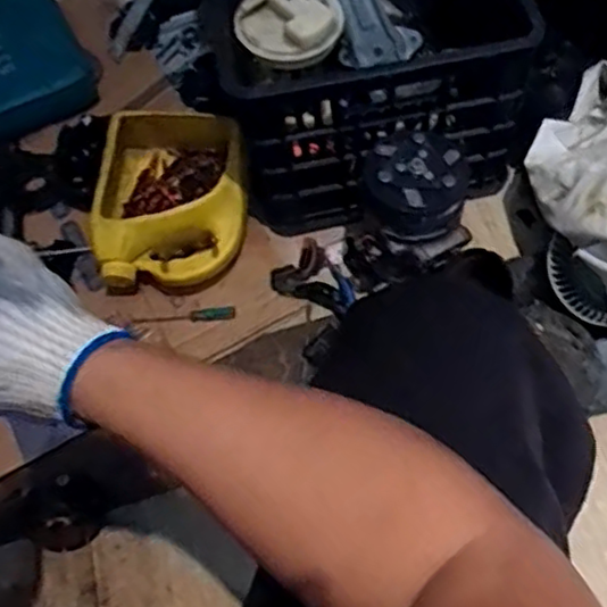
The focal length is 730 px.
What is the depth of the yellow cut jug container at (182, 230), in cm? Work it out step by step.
Edges: (167, 111), (167, 291)
True size ≈ 22.7 cm
Size in the image = 291 - 111 = 180 px
Depth = focal length × true size / size in the image = 730 × 22.7 / 180 = 92.1 cm
